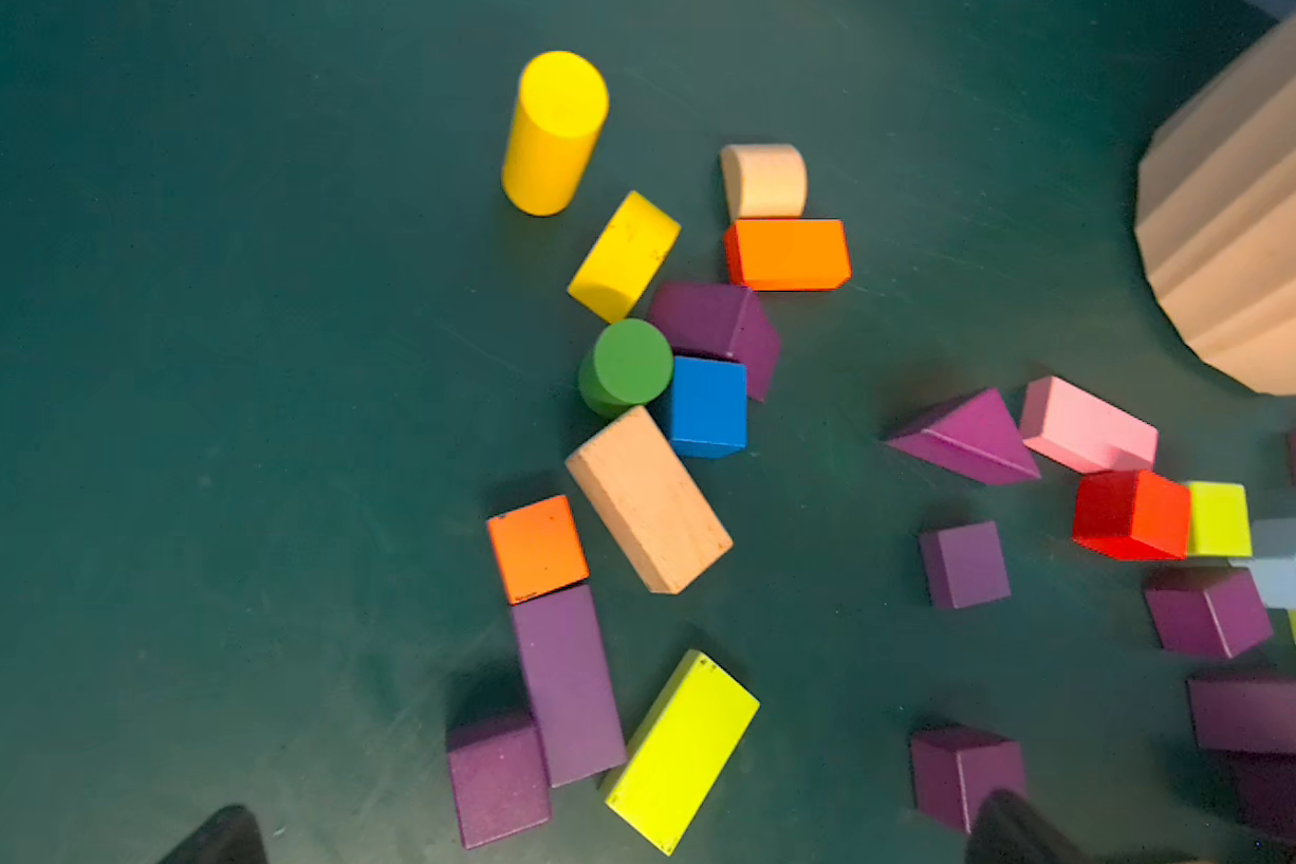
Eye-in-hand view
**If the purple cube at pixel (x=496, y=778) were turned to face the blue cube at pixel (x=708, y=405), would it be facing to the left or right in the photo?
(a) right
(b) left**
a

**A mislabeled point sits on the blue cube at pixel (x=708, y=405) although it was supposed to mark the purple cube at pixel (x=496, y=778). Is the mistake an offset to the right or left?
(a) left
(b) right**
b

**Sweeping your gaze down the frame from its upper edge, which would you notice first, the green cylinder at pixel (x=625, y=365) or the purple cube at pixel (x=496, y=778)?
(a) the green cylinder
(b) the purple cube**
a

